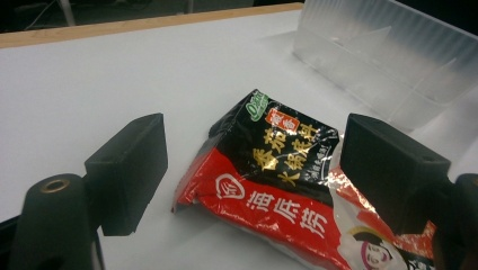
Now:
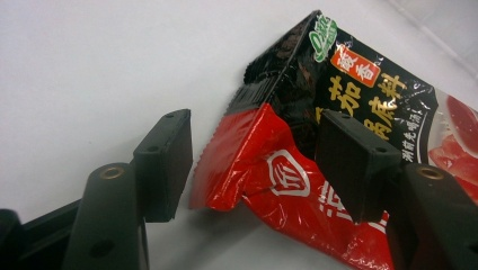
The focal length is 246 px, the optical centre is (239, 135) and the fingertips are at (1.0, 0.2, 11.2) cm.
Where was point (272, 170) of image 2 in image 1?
[218, 185]
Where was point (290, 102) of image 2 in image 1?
[232, 146]
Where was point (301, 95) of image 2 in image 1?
[241, 141]
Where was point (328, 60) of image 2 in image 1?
[263, 119]
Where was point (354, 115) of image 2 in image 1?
[281, 152]
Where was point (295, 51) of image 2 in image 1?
[236, 116]
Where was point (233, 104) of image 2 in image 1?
[200, 151]
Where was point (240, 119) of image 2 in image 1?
[201, 158]
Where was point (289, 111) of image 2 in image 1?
[232, 152]
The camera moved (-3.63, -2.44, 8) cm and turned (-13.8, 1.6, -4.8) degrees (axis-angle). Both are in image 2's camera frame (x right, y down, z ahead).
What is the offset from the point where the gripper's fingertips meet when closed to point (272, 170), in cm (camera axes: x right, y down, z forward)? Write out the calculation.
Same point in image 1: (218, 185)
Lens distortion: small
Corrected for the turn = (218, 185) rotated by (13.8, -1.6, 4.8) degrees = (210, 123)
Shift in x = 210 - 272 = -62 px
Pixels from centre = 210 - 239 = -29 px
Depth = (focal length · move right - pixels from centre · move ahead) / shift = (246 · (-3.63) - (-29) · 8) / (-62) = (-892.98 - (-232)) / (-62) = -660.98 / (-62) = 10.7 cm
Right of the camera = (x - centre x) · depth / focal length = (272 - 239) · 10.7 / 246 = 1.4 cm
Down from the camera = (y - centre y) · depth / focal length = (170 - 135) · 10.7 / 246 = 1.5 cm
From the fingertips = (right, down, depth) - fingertips = (1.4, 1.5, 10.7) - (1.0, 0.2, 11.2) = (0.4, 1.3, -0.5) cm
Is that point where the fingertips would close? maybe
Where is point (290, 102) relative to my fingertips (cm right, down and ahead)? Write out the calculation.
Same point in image 1: (232, 146)
Lens distortion: small
Corrected for the turn = (232, 146) rotated by (13.8, -1.6, 4.8) degrees = (227, 85)
Shift in x = 227 - 290 = -63 px
Pixels from centre = 227 - 239 = -12 px
Depth = (focal length · move right - pixels from centre · move ahead) / shift = (246 · (-3.63) - (-12) · 8) / (-63) = (-892.98 - (-96)) / (-63) = -796.98 / (-63) = 12.7 cm
Right of the camera = (x - centre x) · depth / focal length = (290 - 239) · 12.7 / 246 = 2.6 cm
Down from the camera = (y - centre y) · depth / focal length = (102 - 135) · 12.7 / 246 = -1.7 cm
From the fingertips = (right, down, depth) - fingertips = (2.6, -1.7, 12.7) - (1.0, 0.2, 11.2) = (1.6, -1.9, 1.5) cm
Is that point where the fingertips would close? no
